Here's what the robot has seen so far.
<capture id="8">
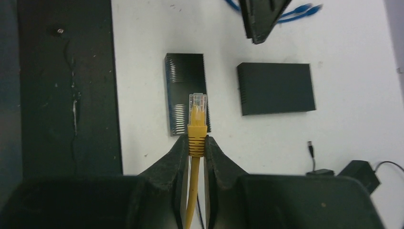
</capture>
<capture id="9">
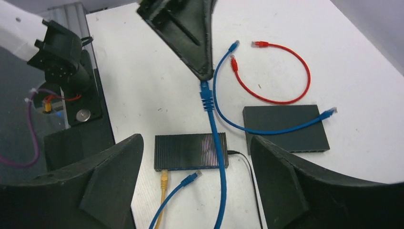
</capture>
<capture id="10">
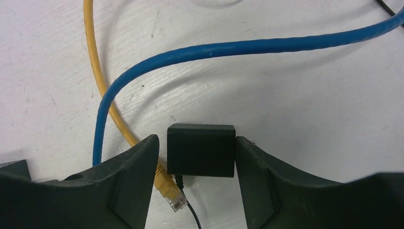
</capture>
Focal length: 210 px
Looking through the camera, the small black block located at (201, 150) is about 146 mm away.
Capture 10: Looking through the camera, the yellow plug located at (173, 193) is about 156 mm away.
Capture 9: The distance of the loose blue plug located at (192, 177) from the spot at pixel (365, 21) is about 652 mm.
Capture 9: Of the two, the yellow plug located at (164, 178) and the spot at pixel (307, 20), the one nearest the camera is the yellow plug located at (164, 178).
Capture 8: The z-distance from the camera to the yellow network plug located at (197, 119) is 139 mm.
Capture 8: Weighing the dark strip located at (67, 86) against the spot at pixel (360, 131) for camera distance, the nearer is the dark strip located at (67, 86).
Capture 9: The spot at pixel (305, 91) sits 483 mm from the camera.
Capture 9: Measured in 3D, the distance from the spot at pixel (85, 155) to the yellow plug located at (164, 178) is 169 mm.
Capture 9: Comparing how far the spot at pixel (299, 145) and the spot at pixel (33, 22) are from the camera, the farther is the spot at pixel (299, 145).
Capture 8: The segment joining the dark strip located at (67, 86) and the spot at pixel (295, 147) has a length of 435 mm.
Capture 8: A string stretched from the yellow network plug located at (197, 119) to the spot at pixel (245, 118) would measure 279 mm.
